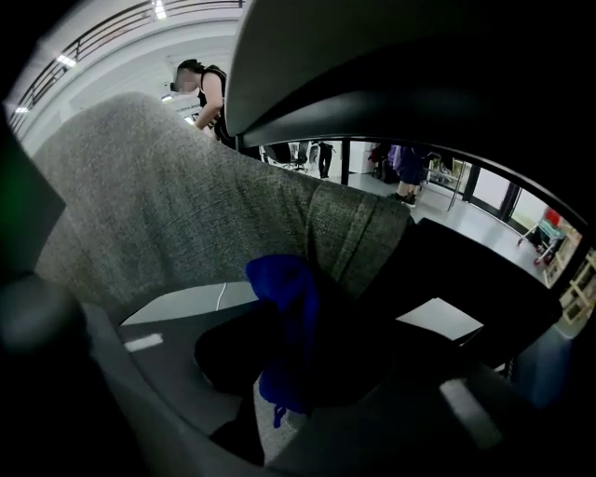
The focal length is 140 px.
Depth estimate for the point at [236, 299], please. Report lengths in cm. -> 67.4 cm
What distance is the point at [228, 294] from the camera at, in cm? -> 69.9 cm
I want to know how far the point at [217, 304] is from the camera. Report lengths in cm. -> 64.6 cm
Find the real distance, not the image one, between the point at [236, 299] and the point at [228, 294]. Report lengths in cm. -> 6.1 cm
